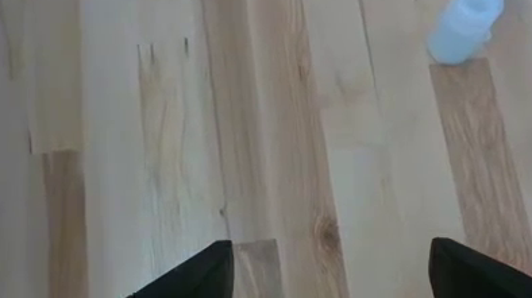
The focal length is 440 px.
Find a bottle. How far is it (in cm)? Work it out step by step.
Pixel: (459, 37)
Endpoints: (445, 9), (489, 36)
Size in pixels = √((489 - 445)² + (36 - 9)²) = 52 px
Physical size ≈ 3.4 cm
Depth = focal length · physical size / size in pixels = 440 · 3.4 / 52 = 28.8 cm
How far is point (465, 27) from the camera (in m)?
0.287
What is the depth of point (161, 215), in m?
0.309
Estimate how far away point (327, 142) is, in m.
0.320
